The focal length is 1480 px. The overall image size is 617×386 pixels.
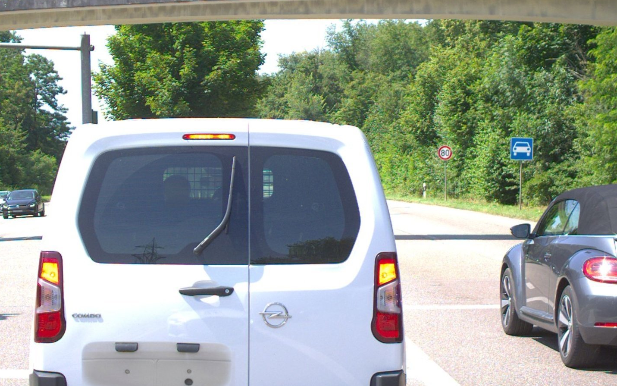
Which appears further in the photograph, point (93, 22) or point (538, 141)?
point (538, 141)

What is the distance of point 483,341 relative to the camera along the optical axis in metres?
14.0

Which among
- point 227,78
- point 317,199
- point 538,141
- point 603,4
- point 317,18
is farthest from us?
point 538,141

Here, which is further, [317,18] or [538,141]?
[538,141]

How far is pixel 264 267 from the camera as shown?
6625 millimetres

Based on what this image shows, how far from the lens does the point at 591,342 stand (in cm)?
1171

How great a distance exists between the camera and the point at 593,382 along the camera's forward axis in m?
11.2

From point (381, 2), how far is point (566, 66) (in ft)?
77.1

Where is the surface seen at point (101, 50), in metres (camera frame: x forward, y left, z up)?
(41.75, 5.86, 4.00)

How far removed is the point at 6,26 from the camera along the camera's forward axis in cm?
4021

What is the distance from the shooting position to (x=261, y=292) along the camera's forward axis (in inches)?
260

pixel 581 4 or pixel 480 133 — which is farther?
pixel 480 133

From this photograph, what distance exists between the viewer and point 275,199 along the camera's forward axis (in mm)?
6708

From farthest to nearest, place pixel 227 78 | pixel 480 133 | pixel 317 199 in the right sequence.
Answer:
1. pixel 480 133
2. pixel 227 78
3. pixel 317 199

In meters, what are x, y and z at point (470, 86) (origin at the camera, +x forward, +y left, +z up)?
(71.51, -7.80, 5.07)

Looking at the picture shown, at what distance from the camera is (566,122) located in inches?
2234

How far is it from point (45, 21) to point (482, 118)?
34.7m

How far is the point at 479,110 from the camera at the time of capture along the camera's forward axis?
70.8 metres

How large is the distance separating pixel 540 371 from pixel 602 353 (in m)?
0.51

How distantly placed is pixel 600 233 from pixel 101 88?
102 ft

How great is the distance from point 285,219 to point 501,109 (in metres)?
57.5

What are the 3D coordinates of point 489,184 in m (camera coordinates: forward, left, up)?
(70.77, -8.62, 0.38)

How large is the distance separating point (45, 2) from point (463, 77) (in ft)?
119
